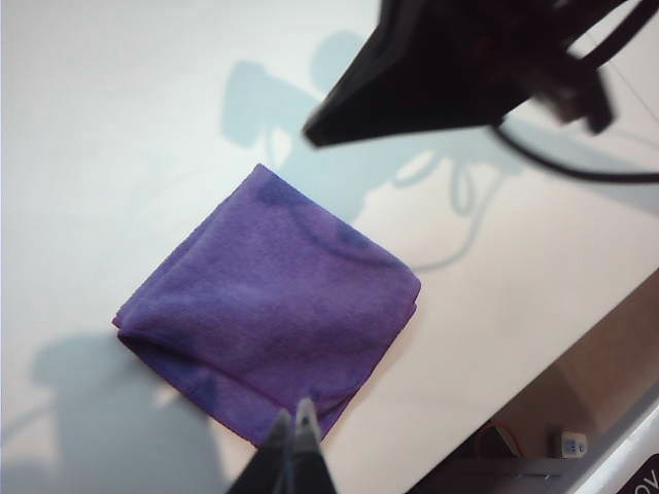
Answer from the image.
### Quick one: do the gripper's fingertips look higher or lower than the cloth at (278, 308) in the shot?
Lower.

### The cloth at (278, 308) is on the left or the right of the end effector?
Left.

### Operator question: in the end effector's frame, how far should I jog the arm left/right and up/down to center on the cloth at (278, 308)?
Left by 3.0 cm / down by 9.5 cm.

